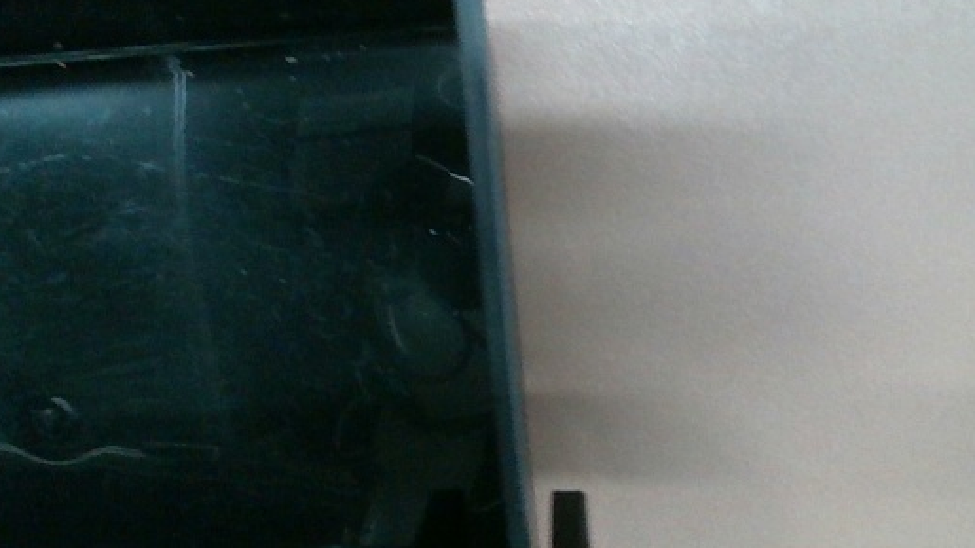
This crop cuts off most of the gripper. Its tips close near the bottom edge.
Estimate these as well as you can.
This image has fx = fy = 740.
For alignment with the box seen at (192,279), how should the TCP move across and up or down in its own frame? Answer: Left 8.9 cm, up 5.1 cm.
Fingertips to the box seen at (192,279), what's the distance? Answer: Approximately 11.1 cm.
